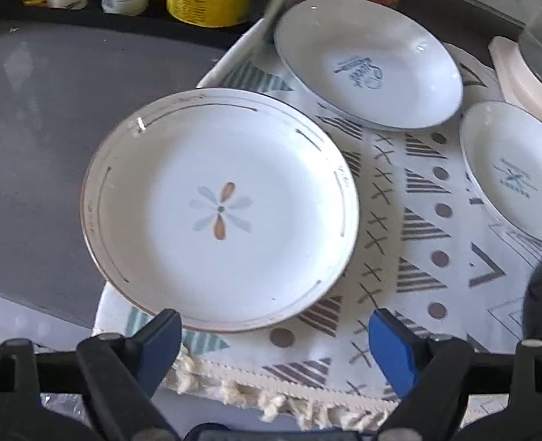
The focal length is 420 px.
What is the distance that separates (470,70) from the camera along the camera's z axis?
461mm

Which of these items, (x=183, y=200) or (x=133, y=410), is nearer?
(x=133, y=410)

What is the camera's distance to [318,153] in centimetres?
33.8

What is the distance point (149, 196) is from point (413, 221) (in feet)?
0.732

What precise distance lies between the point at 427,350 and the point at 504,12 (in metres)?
0.606

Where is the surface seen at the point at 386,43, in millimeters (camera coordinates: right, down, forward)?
(135, -208, 451)

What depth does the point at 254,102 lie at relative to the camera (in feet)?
1.144

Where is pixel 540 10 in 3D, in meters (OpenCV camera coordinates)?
(0.335, -0.262, 0.397)

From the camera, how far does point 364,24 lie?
44.6 centimetres

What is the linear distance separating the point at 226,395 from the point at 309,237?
0.434 feet

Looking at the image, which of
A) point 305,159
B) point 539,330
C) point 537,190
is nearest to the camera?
point 539,330

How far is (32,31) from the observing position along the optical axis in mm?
399

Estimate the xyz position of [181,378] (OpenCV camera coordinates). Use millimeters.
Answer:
(-62, 110, 275)

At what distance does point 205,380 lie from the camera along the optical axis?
27.8 centimetres

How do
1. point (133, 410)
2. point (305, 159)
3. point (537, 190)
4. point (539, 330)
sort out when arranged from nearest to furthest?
point (133, 410) → point (539, 330) → point (305, 159) → point (537, 190)

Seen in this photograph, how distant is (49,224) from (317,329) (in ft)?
0.742

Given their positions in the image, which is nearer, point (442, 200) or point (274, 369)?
point (274, 369)

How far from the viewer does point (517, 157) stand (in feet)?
1.350

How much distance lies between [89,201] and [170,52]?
20.7 cm

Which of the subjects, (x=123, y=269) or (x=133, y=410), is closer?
(x=133, y=410)

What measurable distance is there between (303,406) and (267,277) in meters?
0.098

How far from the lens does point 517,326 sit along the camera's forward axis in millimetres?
325

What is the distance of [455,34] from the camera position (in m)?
0.493
